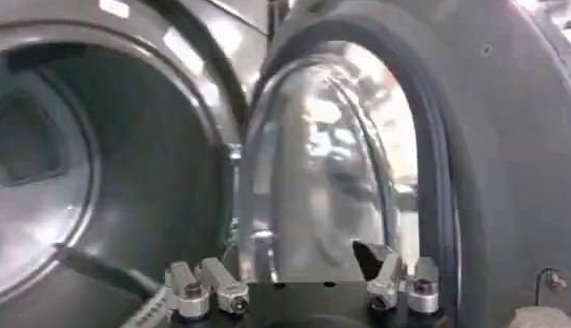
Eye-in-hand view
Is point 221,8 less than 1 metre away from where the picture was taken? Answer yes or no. Yes.
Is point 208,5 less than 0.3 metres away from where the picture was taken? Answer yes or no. No.
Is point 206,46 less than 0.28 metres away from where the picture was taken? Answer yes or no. No.
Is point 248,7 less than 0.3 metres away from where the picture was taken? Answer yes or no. No.
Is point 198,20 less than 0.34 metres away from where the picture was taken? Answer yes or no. No.
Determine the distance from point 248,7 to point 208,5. About 10.1 centimetres.
